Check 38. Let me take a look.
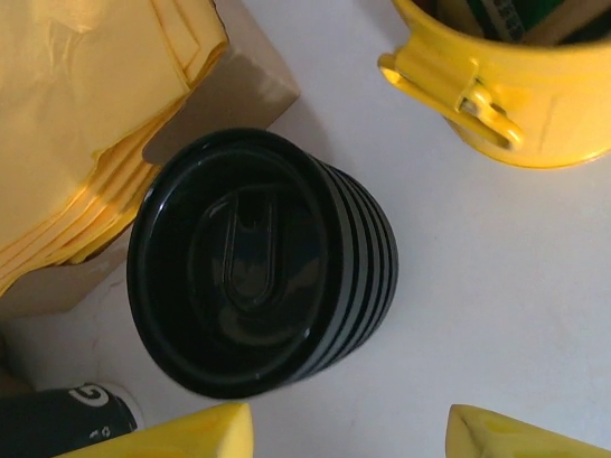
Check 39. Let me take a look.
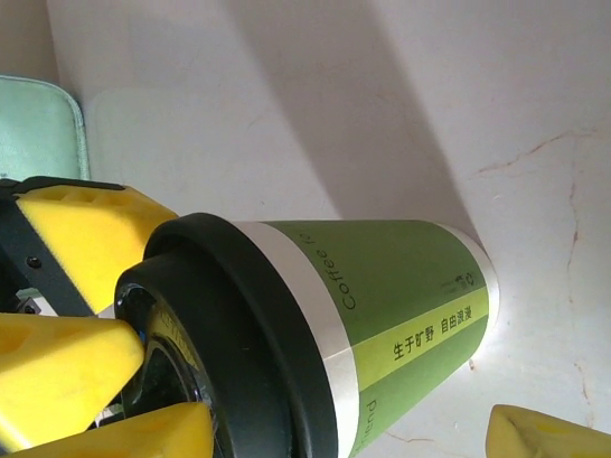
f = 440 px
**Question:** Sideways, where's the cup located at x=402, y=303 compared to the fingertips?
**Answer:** Right by 0.015 meters

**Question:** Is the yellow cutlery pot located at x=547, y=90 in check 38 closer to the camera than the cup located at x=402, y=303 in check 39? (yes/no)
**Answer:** Yes

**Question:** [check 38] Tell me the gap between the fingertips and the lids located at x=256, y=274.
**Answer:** Approximately 0.082 meters

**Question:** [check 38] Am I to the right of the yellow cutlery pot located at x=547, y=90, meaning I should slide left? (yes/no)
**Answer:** No

